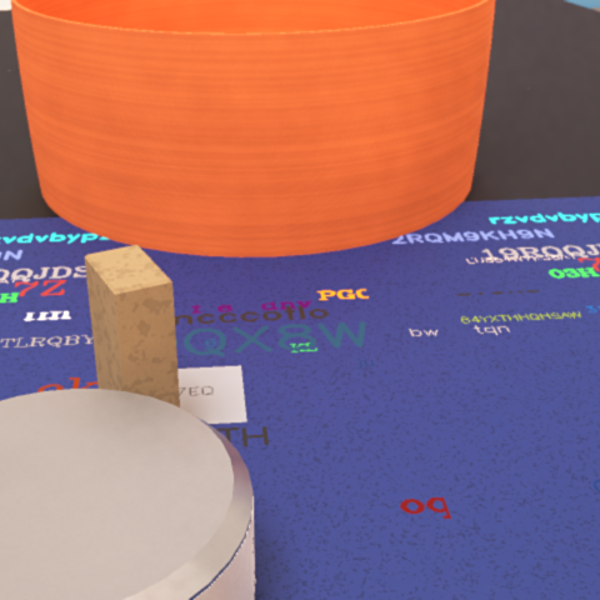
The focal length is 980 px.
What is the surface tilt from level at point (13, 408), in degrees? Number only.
0

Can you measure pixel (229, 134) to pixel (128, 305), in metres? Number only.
0.136

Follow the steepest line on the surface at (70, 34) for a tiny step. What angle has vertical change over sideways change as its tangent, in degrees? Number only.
90

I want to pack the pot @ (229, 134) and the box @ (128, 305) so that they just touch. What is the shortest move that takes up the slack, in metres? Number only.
0.107

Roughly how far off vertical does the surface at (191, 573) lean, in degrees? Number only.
45

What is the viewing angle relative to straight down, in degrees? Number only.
63

